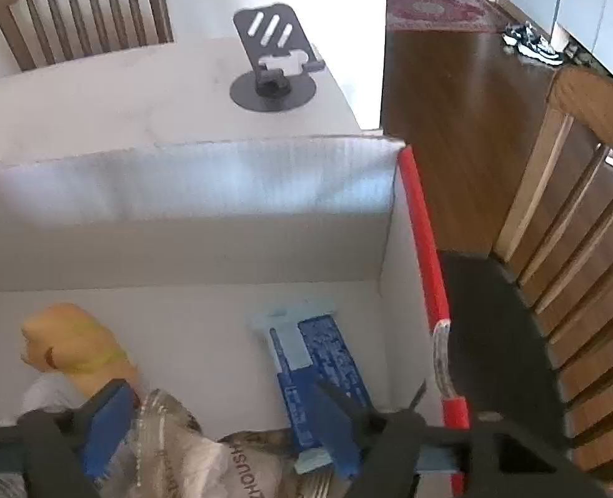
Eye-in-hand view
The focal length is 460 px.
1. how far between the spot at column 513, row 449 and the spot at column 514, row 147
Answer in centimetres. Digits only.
172.5
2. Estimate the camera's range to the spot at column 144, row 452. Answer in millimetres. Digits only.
194
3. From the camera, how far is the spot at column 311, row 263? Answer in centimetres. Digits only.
27.5
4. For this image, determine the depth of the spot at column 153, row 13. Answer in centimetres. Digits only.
98.5
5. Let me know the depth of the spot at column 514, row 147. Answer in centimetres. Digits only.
157.9
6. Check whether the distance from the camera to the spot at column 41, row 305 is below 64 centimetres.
Yes
